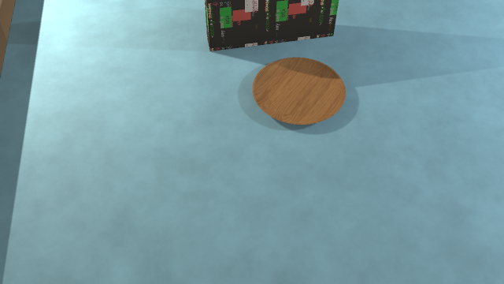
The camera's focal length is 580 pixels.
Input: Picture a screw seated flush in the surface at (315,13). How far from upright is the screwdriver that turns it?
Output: 90 deg
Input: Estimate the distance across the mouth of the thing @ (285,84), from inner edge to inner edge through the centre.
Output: 14.4 cm
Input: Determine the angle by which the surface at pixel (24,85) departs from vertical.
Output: 90 deg
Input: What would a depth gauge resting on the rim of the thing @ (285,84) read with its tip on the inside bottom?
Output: 0.8 cm
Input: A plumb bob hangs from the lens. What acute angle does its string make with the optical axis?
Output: 39 deg
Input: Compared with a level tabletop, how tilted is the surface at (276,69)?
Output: 18 deg
